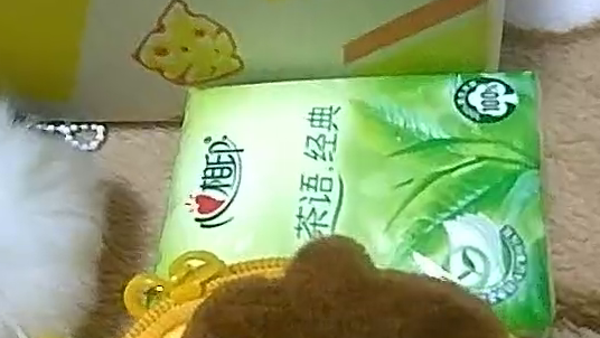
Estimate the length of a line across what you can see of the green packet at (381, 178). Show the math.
Actual span ≈ 7.1 cm
Edges: (180, 142), (544, 208)
Span in the image = √((544 - 180)² + (208 - 142)²) = 370 px
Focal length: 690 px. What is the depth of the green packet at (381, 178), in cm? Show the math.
Depth = focal length · actual span / span in the image = 690 · 7.1 / 370 = 13.2 cm
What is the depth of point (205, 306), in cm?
9.8
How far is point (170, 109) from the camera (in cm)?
16.4
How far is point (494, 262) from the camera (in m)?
0.113
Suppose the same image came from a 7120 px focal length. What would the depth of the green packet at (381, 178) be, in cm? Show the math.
Depth = focal length · actual span / span in the image = 7120 · 7.1 / 370 = 136.6 cm
